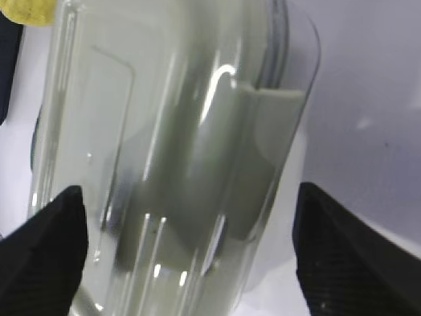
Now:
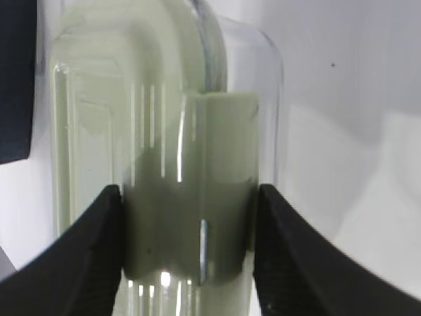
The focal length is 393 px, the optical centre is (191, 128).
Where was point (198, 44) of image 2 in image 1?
moved
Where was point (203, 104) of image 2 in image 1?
moved
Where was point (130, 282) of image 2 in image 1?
moved
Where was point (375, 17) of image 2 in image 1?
out of view
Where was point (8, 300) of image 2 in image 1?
on the gripper
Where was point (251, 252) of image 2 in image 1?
on the gripper
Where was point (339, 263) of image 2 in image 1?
on the gripper
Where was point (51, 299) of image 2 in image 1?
on the gripper
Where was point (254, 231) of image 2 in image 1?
on the gripper
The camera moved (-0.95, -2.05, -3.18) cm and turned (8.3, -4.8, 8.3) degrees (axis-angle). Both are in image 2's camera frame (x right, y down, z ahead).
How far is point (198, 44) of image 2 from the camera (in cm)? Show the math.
Same point in image 1: it moved, so can't triangulate
Depth by eye ≈ 9.8 cm
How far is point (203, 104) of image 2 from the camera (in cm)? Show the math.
Same point in image 1: it moved, so can't triangulate
Depth by eye ≈ 9.1 cm
